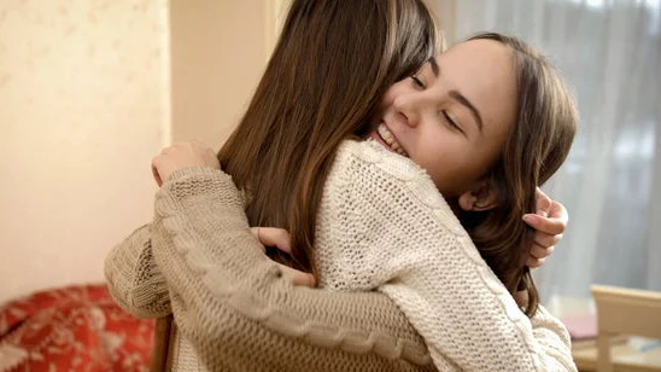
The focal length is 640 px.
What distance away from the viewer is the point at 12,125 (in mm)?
2229

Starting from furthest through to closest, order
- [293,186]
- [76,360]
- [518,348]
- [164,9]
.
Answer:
1. [164,9]
2. [76,360]
3. [293,186]
4. [518,348]

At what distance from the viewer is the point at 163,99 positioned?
8.86ft

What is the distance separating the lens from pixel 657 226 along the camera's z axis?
2825mm

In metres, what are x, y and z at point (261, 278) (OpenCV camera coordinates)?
(-0.07, 0.10, 0.69)

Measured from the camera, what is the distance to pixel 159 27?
2.64 meters

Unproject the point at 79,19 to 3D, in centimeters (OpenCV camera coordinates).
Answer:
(-94, -62, 239)

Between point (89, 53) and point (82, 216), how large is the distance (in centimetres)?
63

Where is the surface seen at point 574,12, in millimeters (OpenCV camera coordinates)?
(1043, -739, 2778)

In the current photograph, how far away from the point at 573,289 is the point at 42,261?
2.27 m

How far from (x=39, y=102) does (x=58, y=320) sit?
0.78 m

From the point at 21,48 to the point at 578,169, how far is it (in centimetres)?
231

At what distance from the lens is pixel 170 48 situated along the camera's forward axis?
8.72 feet

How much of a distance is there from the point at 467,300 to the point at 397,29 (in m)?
0.42

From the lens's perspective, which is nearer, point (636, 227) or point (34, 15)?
point (34, 15)

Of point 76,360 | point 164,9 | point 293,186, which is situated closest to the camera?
point 293,186

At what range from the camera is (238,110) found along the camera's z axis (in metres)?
2.41

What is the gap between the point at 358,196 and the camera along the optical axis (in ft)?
2.61

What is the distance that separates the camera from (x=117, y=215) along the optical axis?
2.62 m

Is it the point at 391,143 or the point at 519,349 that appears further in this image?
the point at 391,143

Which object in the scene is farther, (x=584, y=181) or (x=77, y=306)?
(x=584, y=181)

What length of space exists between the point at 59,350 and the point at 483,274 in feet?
5.73

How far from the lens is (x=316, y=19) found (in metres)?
0.95
